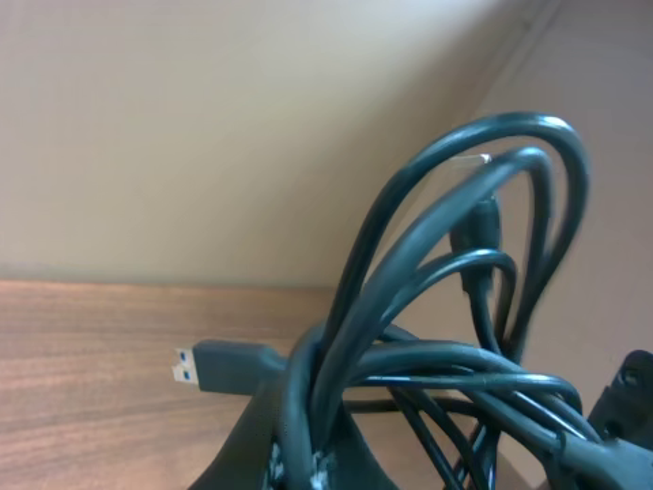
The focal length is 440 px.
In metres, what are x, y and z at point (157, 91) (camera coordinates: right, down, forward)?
(-0.214, -0.193, 0.543)

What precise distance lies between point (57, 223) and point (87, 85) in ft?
0.637

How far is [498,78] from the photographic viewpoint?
88.7cm

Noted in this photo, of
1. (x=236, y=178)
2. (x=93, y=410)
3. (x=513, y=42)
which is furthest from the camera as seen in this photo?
(x=513, y=42)

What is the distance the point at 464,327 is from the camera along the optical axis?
854 mm

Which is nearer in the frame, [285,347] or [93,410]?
[93,410]

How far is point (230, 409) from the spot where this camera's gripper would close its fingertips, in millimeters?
529

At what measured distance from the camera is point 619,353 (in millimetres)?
705

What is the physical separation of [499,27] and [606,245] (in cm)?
42.6

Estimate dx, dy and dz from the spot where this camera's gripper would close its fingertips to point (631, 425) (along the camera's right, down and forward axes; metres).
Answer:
(0.124, 0.035, 0.080)

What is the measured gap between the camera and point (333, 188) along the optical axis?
825mm

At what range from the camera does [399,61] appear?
73.2cm

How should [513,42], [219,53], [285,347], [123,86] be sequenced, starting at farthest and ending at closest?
[513,42] → [285,347] → [219,53] → [123,86]

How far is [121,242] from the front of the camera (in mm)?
642

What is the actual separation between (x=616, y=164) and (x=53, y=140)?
2.715 feet

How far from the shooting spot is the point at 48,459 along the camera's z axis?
40.8 centimetres

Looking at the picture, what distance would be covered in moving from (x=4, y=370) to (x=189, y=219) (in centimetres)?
32.1

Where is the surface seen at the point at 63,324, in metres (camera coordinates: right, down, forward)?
(-0.340, 0.103, 0.546)

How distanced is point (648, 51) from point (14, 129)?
914 mm

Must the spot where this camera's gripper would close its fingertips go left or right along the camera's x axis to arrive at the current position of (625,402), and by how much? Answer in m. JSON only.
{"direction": "right", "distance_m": 0.125}

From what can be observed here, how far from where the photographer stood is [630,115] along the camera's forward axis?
729 mm

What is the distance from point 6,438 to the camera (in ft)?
1.322

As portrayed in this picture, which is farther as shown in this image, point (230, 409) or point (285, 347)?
point (285, 347)

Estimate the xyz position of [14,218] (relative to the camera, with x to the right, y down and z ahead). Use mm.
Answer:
(-398, -34, 535)

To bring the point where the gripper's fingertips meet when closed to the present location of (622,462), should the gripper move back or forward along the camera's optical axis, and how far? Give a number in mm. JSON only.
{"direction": "forward", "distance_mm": 22}

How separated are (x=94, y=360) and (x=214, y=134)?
1.117 feet

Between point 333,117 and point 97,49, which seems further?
point 333,117
